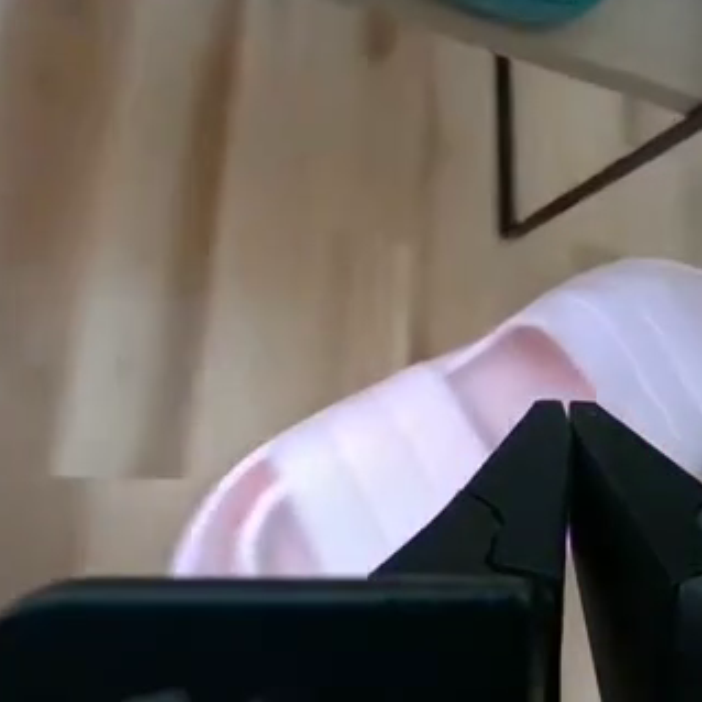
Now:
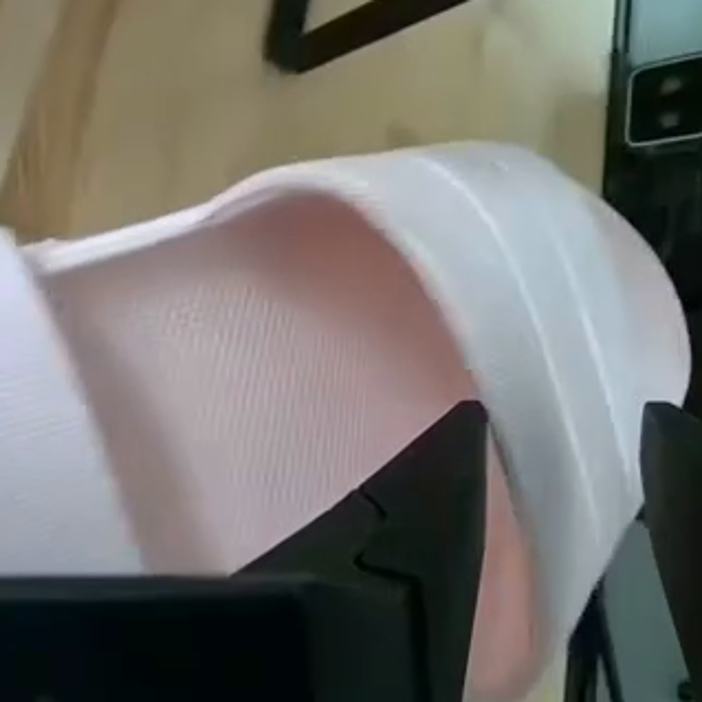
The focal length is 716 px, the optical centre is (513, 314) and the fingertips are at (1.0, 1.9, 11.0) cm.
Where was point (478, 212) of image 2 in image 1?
[598, 317]
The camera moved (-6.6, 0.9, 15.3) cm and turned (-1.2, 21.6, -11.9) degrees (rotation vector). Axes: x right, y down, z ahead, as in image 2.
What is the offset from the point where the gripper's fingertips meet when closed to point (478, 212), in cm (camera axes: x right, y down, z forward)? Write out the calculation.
Match in image 1: (598, 317)
Lens distortion: small
Corrected for the turn = (598, 317) rotated by (1.2, -21.6, 11.9) degrees = (324, 291)
Shift in x = 324 - 478 = -154 px
Pixels from centre = 324 - 513 = -189 px
Depth = (focal length * move right - pixels from centre * move ahead) / shift = (716 * (-6.6) - (-189) * 15.3) / (-154) = (-4725.6 - (-2891.7)) / (-154) = -1833.9 / (-154) = 11.9 cm
Right of the camera = (x - centre x) * depth / focal length = (478 - 513) * 11.9 / 716 = -0.6 cm
Down from the camera = (y - centre y) * depth / focal length = (212 - 314) * 11.9 / 716 = -1.7 cm
From the fingertips = (right, down, depth) - fingertips = (-0.6, -1.7, 11.9) - (1.0, 1.9, 11.0) = (-1.6, -3.6, 0.9) cm
Between the fingers? no
